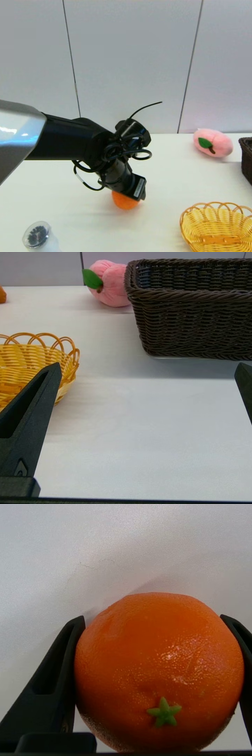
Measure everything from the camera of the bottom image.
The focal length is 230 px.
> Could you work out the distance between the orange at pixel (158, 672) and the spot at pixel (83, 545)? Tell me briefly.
Just about 89 mm.
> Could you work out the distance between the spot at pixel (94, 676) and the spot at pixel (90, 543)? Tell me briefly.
Just about 81 mm.
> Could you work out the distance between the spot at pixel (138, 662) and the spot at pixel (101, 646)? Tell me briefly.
Just about 15 mm.
